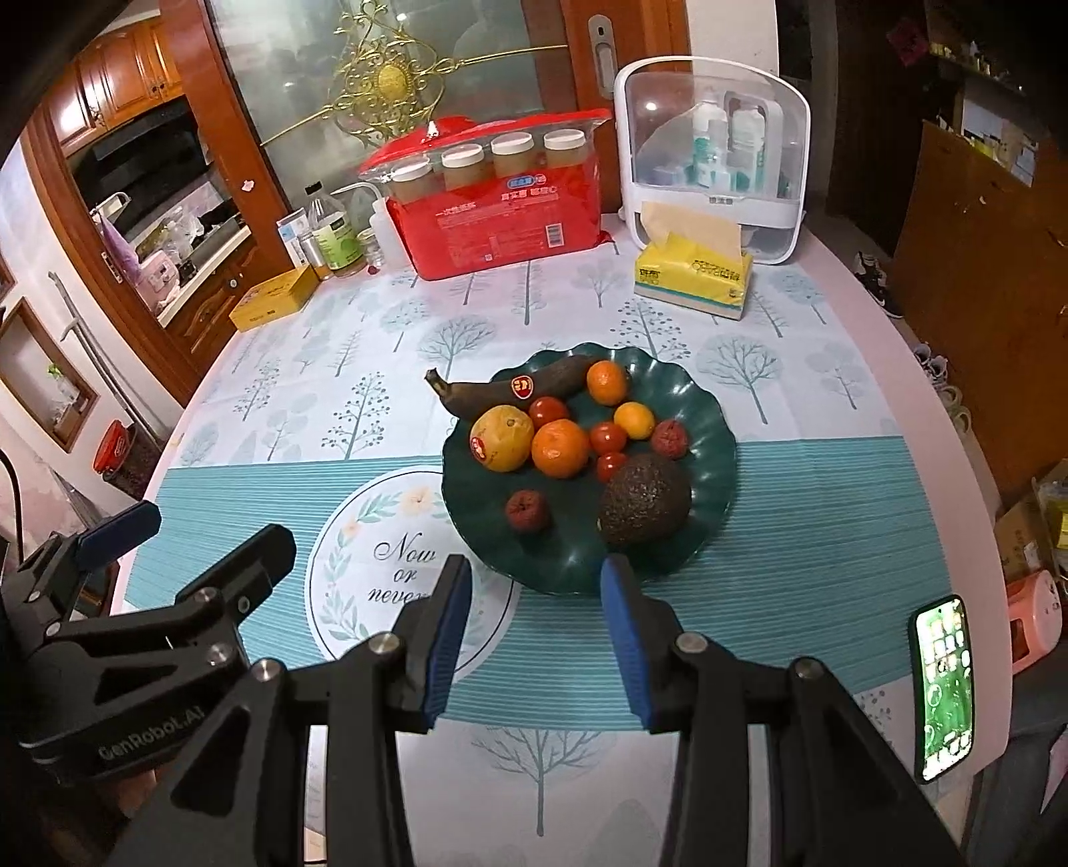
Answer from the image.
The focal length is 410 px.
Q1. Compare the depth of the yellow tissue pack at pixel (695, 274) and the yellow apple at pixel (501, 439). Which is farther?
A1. the yellow tissue pack

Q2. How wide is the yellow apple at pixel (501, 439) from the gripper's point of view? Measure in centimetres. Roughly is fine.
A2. 5 centimetres

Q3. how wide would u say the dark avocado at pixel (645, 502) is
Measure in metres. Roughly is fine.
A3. 0.07 metres

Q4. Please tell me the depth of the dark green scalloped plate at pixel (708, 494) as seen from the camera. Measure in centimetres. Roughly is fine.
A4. 29 centimetres

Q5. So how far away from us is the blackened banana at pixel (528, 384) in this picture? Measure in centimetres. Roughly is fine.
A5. 35 centimetres

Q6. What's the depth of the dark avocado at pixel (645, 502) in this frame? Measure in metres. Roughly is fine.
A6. 0.25 metres

